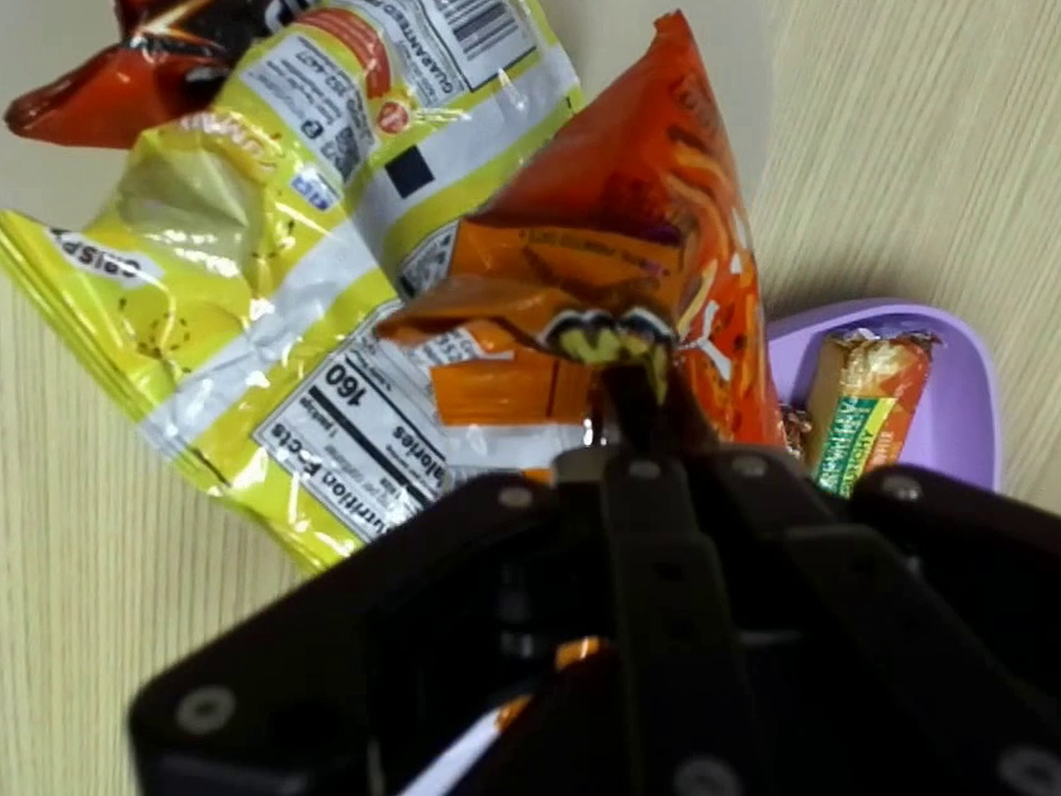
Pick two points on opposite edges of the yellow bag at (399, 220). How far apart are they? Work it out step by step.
Physical size ~ 14.2 cm
Opposite edges: (131, 416), (577, 91)
Size in pixels = sqrt((577 - 131)**2 + (416 - 91)**2) = 552 px
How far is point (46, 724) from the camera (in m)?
0.406
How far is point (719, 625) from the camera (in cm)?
8.6
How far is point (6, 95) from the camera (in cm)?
21.2
